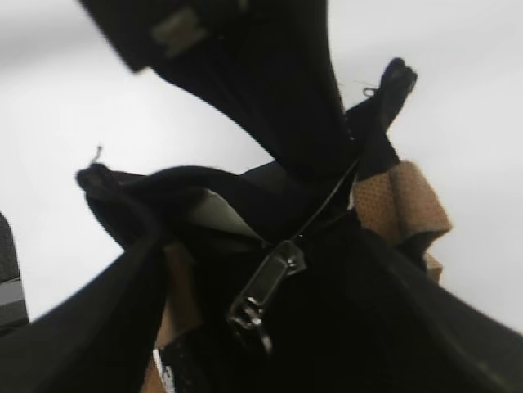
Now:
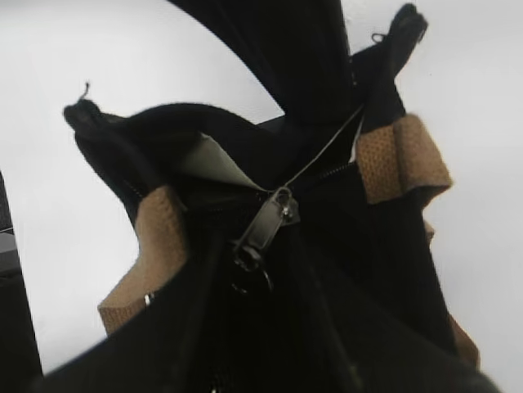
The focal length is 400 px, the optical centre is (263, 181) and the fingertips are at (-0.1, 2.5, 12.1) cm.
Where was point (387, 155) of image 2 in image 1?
[385, 201]
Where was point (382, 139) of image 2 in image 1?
[379, 186]
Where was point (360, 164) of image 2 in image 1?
[359, 211]
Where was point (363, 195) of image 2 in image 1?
[364, 242]
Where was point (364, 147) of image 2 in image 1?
[362, 194]
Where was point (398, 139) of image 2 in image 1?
[394, 186]
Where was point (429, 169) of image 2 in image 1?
[427, 214]
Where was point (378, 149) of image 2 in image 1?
[376, 196]
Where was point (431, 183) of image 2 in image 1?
[430, 228]
